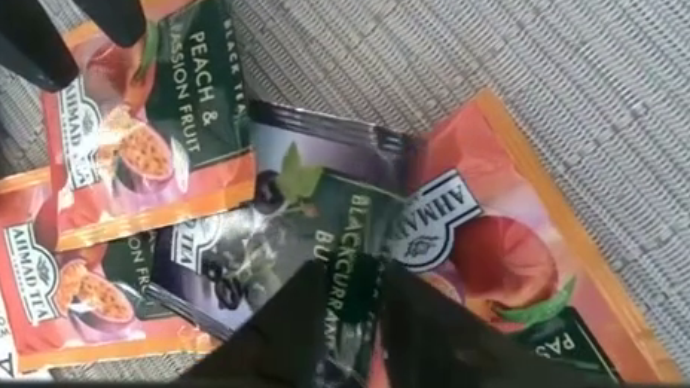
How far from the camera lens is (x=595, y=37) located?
0.326 feet

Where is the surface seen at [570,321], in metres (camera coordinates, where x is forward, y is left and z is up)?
(0.097, -0.044, -0.025)

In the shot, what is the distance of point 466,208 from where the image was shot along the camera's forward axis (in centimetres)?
10.4

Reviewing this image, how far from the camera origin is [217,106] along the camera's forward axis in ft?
0.39

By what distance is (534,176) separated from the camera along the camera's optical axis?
99mm

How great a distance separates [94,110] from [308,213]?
0.231ft

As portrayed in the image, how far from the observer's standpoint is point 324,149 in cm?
11.1

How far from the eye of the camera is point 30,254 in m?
0.14

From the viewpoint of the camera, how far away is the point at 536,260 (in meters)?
0.10

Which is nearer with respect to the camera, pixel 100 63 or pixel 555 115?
pixel 555 115

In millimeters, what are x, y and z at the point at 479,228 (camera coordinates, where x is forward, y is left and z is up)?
(103, -28, -7)

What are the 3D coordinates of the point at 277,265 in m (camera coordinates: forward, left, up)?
(0.115, 0.016, -0.017)

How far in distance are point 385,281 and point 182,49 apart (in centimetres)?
7.8

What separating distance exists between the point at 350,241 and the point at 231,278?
34 millimetres

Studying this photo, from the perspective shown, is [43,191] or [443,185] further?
[43,191]

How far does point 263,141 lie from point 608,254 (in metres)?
0.08

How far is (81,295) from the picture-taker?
13.7cm

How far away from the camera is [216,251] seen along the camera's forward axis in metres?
0.12

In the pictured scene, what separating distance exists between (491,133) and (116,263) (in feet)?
0.34
